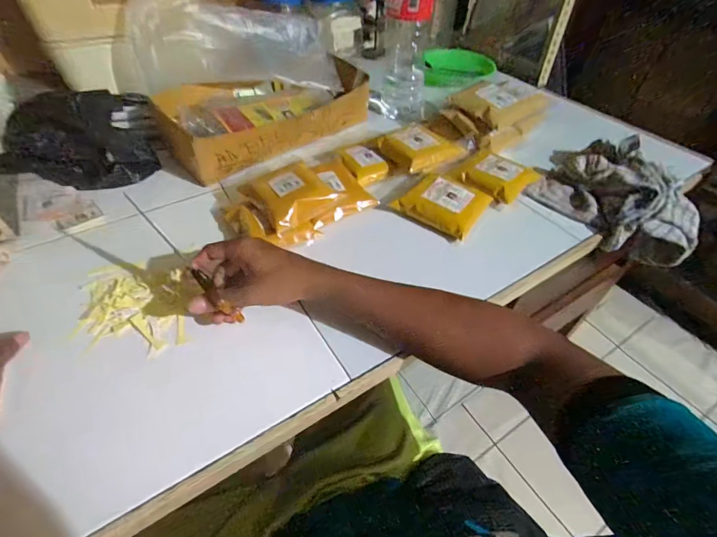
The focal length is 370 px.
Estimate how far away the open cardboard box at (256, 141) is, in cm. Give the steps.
Edges: (165, 141), (368, 99)
Actual size ~ 38.8 cm
Size in the image = sqrt((368 - 165)**2 + (141 - 99)**2) = 207 px
Depth = focal length * actual size / size in the image = 370 * 38.8 / 207 = 69.4 cm
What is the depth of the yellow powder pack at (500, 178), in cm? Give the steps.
Edges: (468, 158), (523, 190)
Actual size ~ 10.6 cm
Size in the image = sqrt((523 - 468)**2 + (190 - 158)**2) = 64 px
Depth = focal length * actual size / size in the image = 370 * 10.6 / 64 = 61.3 cm
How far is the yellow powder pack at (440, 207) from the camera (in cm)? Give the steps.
Edges: (389, 206), (492, 198)
Actual size ~ 16.0 cm
Size in the image = sqrt((492 - 389)**2 + (206 - 198)**2) = 103 px
Depth = focal length * actual size / size in the image = 370 * 16.0 / 103 = 57.5 cm
